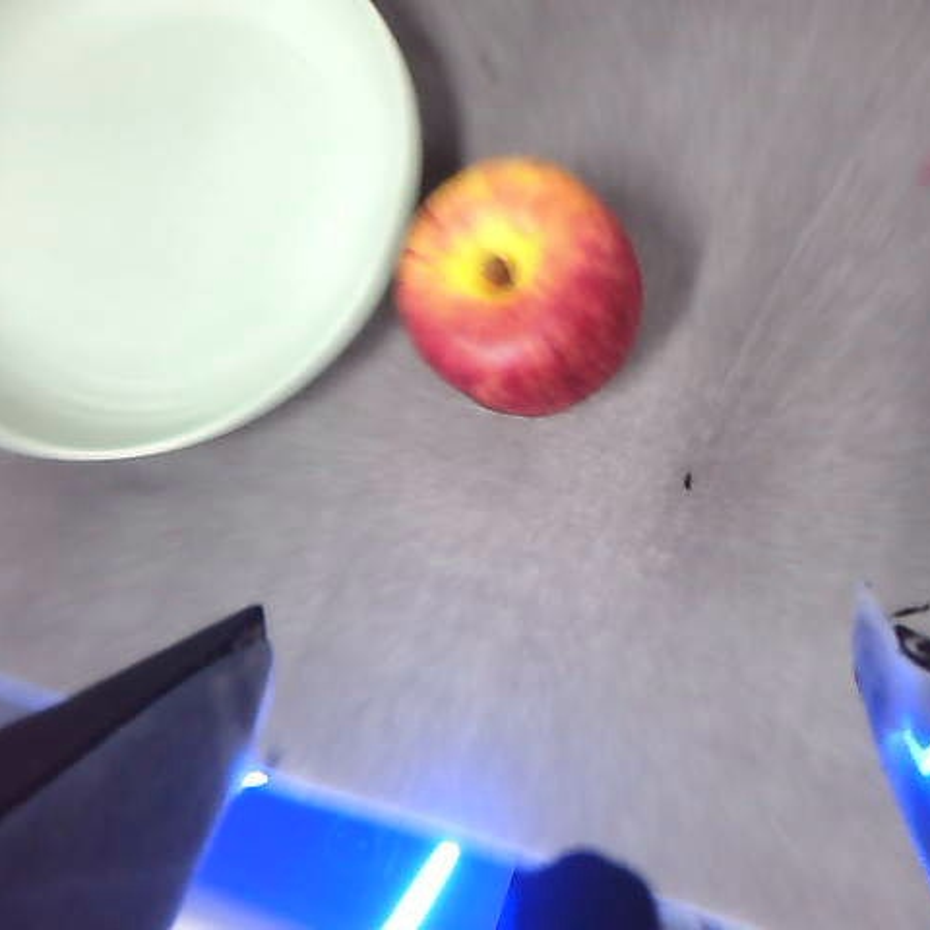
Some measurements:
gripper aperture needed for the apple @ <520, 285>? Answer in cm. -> 7.2 centimeters
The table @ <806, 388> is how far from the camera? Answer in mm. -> 287 millimeters
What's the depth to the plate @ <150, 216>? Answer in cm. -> 31.2 centimeters
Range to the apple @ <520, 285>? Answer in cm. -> 23.8 centimeters
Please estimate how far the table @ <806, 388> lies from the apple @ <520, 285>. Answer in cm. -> 10.7 centimeters
